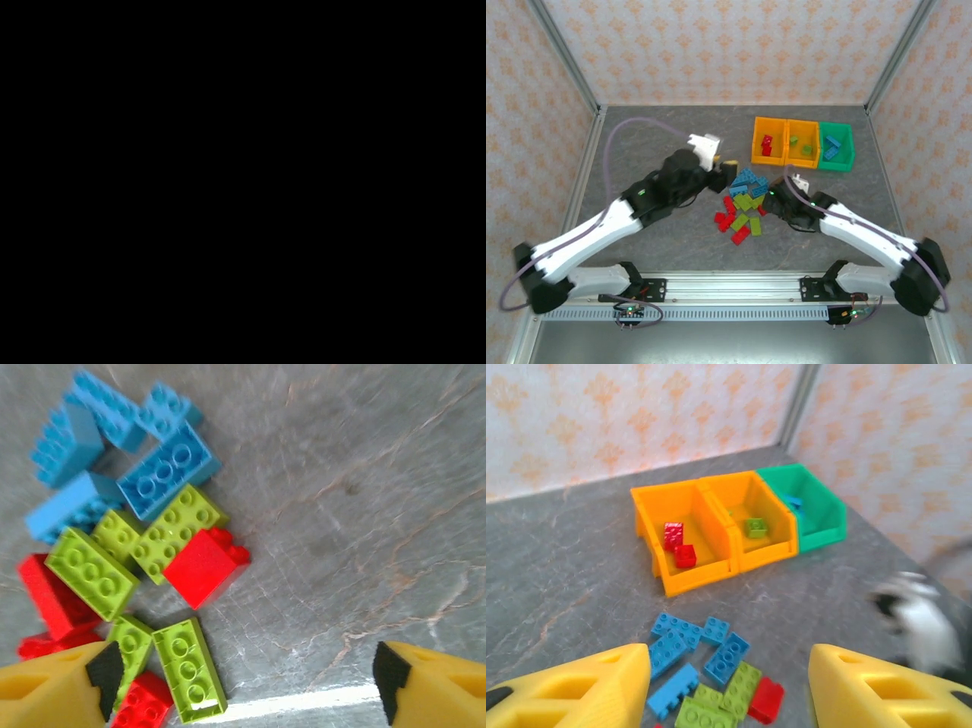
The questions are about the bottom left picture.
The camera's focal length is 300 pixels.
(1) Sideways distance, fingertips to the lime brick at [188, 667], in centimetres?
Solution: left by 3.9 centimetres
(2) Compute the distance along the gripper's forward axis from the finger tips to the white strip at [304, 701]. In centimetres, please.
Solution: approximately 5.6 centimetres
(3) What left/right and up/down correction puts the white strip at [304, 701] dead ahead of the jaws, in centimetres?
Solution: right by 3.6 centimetres and down by 10.0 centimetres
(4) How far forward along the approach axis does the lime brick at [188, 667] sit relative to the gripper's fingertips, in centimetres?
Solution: approximately 7.5 centimetres
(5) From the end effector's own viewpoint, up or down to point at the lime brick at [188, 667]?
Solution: down
